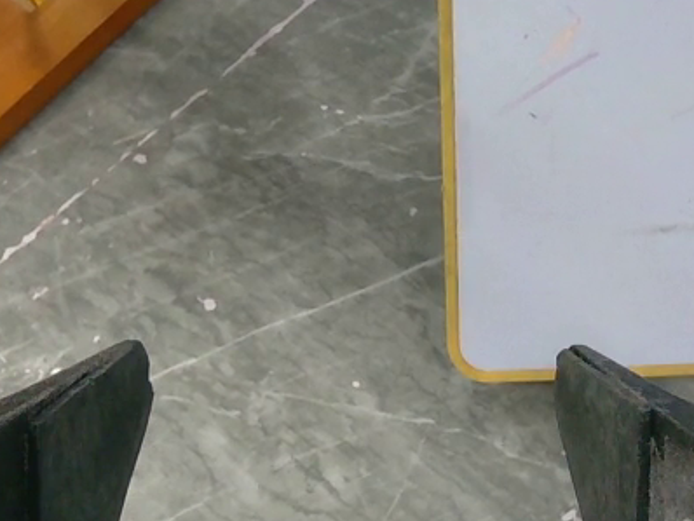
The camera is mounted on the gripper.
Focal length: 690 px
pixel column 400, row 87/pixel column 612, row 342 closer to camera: pixel column 612, row 342
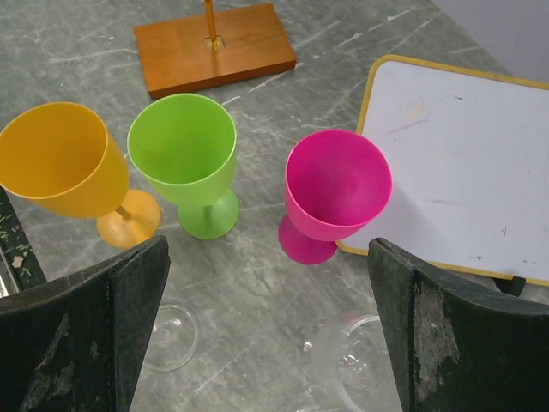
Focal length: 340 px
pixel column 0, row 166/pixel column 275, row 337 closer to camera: pixel column 0, row 166
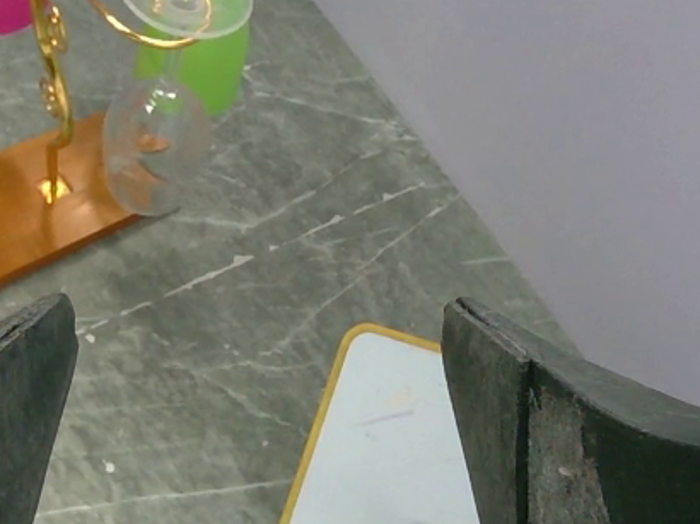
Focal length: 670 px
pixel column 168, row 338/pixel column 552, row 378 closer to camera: pixel column 552, row 378
